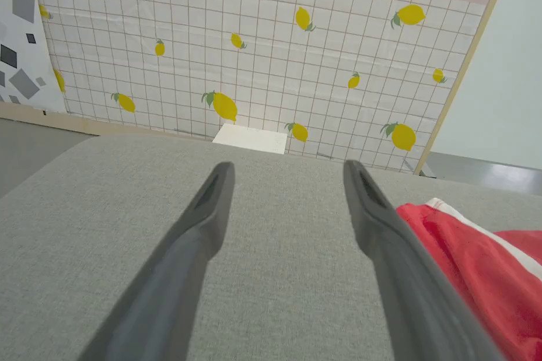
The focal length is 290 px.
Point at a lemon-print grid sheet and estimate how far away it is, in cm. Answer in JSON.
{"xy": [279, 65], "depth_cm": 84.9}
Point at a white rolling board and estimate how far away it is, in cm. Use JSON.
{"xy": [238, 136], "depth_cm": 92.1}
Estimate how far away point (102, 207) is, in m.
0.306
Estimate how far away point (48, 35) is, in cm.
87.0
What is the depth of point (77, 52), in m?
0.894
